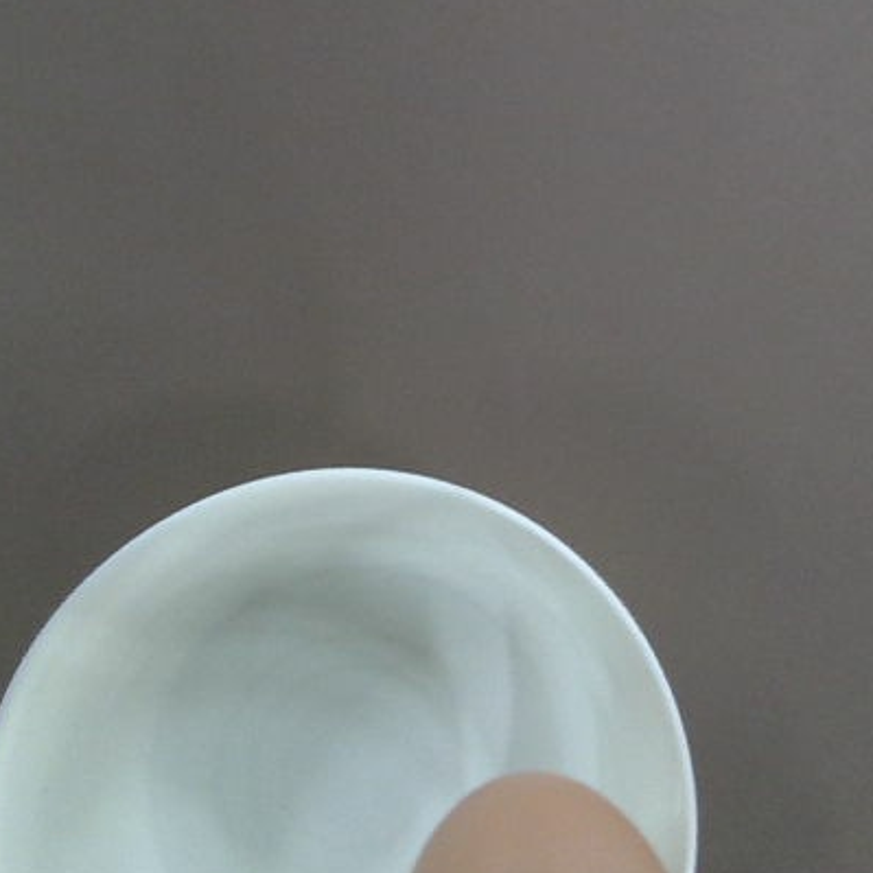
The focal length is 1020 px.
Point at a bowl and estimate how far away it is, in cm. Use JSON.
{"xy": [206, 718], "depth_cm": 20.3}
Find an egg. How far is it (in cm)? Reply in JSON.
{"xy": [537, 860], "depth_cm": 15.9}
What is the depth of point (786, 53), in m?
0.239
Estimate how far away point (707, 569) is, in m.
0.221
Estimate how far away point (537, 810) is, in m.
0.167
